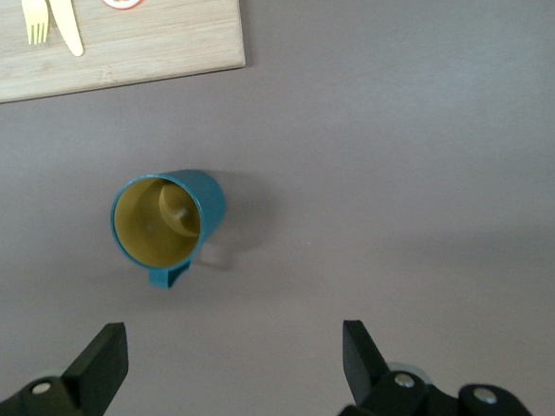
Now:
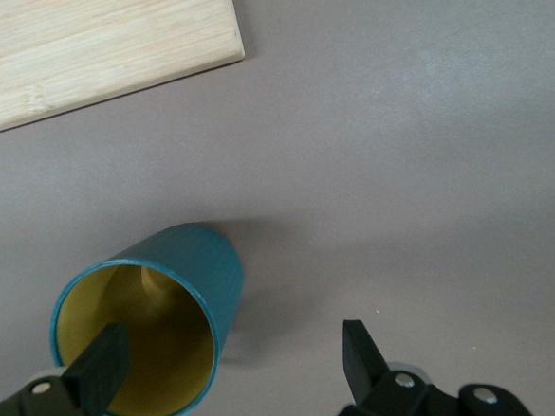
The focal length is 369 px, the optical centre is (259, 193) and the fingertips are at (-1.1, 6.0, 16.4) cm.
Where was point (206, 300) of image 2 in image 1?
[202, 209]
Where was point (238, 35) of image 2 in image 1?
[242, 52]
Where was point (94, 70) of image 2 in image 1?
[147, 61]
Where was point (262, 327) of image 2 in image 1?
[232, 244]
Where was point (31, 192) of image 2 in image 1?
[93, 135]
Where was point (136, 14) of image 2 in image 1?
[178, 29]
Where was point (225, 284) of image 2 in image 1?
[213, 207]
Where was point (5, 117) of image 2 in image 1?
[85, 83]
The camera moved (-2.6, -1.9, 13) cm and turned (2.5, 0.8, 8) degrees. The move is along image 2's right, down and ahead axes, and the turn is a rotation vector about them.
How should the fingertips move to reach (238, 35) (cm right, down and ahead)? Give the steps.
Match in image 1: (242, 52)
Lens distortion: small
Corrected for the turn = (242, 52) rotated by (-2.5, -0.8, -8) degrees = (219, 74)
Parallax in y = 74 − 35 = 39 px
Pixels from centre = 74 − 193 = -119 px
Depth = (focal length × move down − pixels from centre × move ahead) ÷ parallax = (369 × (-1.9) − (-119) × 13) ÷ 39 = (-701.1 − (-1547)) ÷ 39 = 845.9 ÷ 39 = 21.7 cm
Right of the camera = (x − centre x) × depth ÷ focal length = (238 − 259) × 21.7 ÷ 369 = -1.2 cm
Down from the camera = (y − centre y) × depth ÷ focal length = (35 − 193) × 21.7 ÷ 369 = -9.3 cm
From the fingertips = (right, down, depth) − fingertips = (-1.2, -9.3, 21.7) − (-1.1, 6.0, 16.4) = (-0.1, -15.3, 5.3) cm
Would the fingertips close on that exact spot? no
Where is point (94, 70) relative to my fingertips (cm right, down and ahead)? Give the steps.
Match in image 1: (147, 61)
Lens distortion: small
Corrected for the turn = (147, 61) rotated by (-2.5, -0.8, -8) degrees = (127, 95)
Parallax in x = 127 − 94 = 33 px
Pixels from centre = 127 − 259 = -132 px
Depth = (focal length × move right − pixels from centre × move ahead) ÷ parallax = (369 × (-2.6) − (-132) × 13) ÷ 33 = (-959.4 − (-1716)) ÷ 33 = 756.6 ÷ 33 = 22.9 cm
Right of the camera ≈ -10.4 cm
Down from the camera ≈ -7.7 cm
From the fingertips = (right, down, depth) − fingertips = (-10.4, -7.7, 22.9) − (-1.1, 6.0, 16.4) = (-9.3, -13.7, 6.5) cm
Would the fingertips close on that exact spot? no
